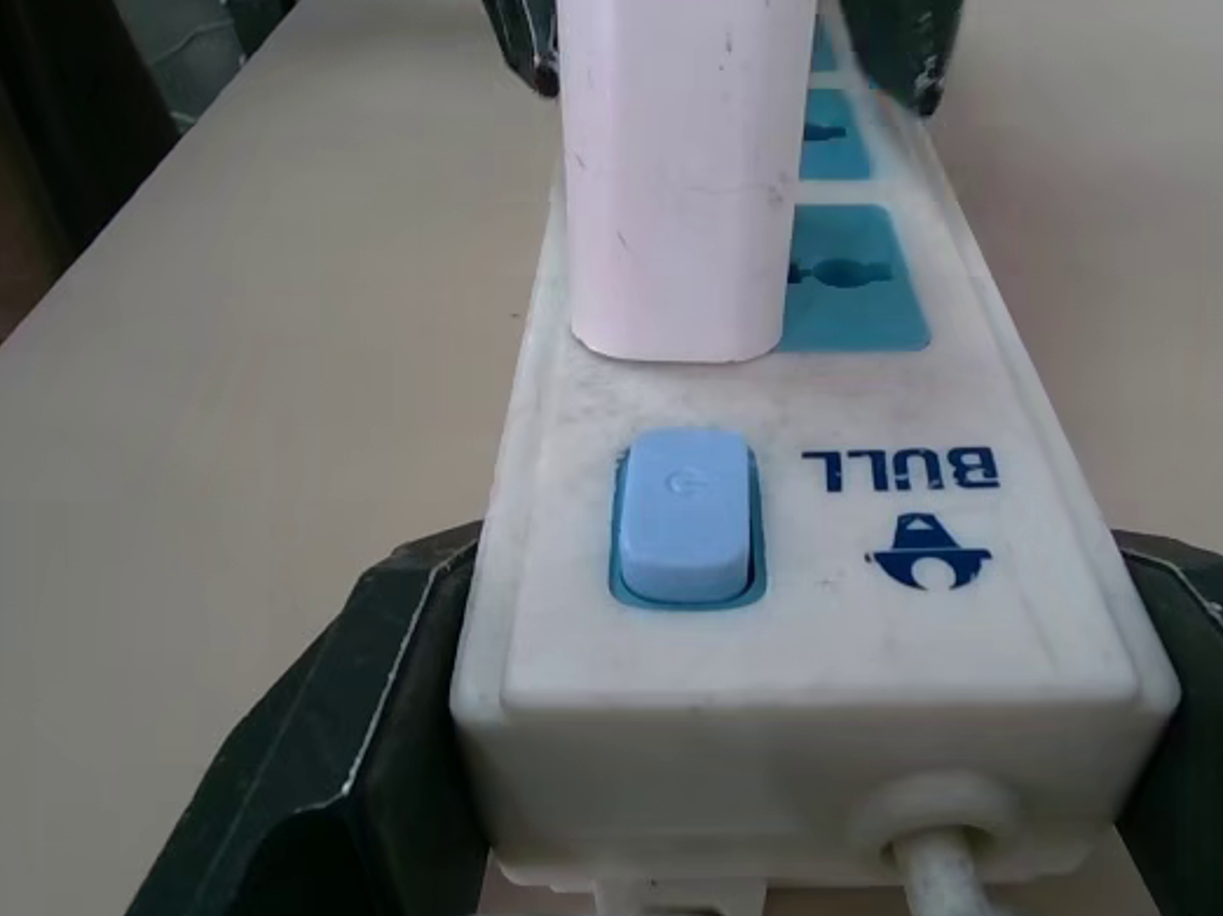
What width must the gripper clear to close on the blue switch? (Unit: centimeters) Number only. 1
Checking: how far is the blue switch from my camera right now? (Unit: centimeters) Number only. 7
